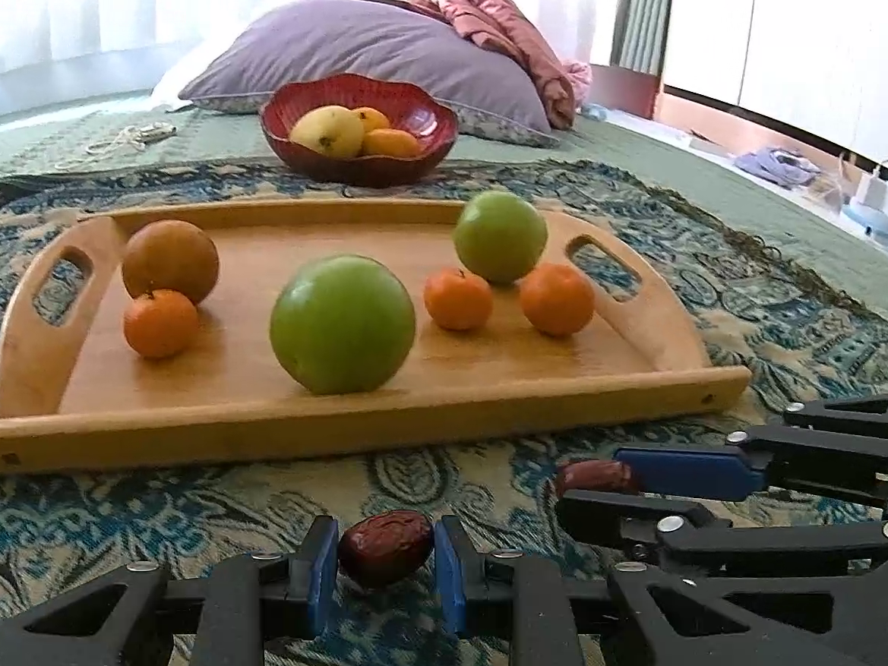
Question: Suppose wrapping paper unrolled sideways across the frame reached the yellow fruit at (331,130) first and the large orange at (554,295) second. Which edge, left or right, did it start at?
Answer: left

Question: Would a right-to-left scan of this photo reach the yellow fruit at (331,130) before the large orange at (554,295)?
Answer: no

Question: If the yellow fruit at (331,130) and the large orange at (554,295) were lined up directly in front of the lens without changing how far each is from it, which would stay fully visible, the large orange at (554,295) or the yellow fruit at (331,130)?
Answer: the large orange

